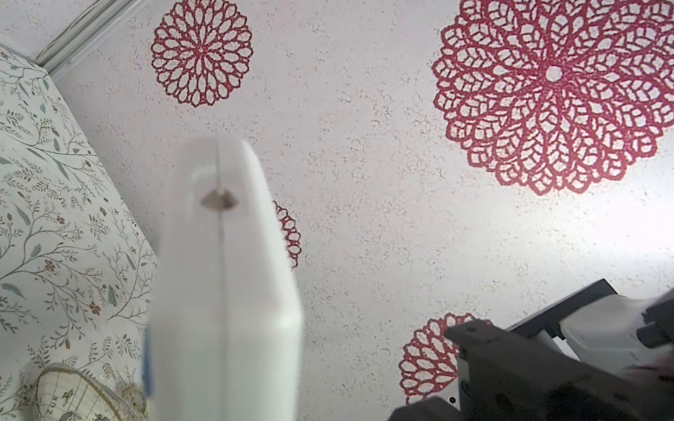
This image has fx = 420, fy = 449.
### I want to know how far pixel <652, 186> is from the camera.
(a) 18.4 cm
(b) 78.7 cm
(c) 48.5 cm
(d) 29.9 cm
b

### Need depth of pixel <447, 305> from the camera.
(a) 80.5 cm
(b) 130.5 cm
a

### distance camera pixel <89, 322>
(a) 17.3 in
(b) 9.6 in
a

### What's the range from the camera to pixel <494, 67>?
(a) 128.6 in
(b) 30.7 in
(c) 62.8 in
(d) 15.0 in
b

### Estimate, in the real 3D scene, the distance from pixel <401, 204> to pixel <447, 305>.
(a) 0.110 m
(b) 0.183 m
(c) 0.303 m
b

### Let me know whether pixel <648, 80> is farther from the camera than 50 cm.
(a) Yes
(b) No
a

